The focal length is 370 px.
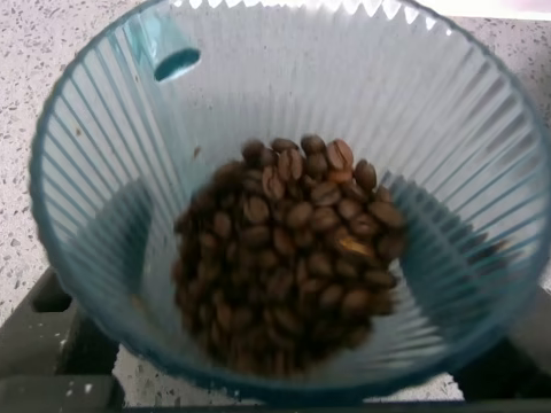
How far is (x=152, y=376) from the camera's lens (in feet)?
0.456

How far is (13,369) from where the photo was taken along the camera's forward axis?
0.060m

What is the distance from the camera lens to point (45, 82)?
0.669 feet

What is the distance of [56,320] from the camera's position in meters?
0.069

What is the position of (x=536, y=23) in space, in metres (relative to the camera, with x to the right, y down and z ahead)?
(0.163, -0.116, 0.251)

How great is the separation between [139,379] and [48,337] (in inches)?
3.32

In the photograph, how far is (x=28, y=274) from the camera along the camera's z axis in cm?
15.2

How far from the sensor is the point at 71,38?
0.726 ft

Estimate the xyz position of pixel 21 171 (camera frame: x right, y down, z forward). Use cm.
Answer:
(-13.0, -1.8, 17.6)

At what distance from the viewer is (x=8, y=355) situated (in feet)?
0.203

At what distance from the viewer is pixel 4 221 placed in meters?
0.162

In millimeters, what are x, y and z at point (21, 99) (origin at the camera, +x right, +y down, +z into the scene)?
(-146, -62, 197)

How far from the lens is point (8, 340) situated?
64 millimetres

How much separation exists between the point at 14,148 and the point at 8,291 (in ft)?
0.260
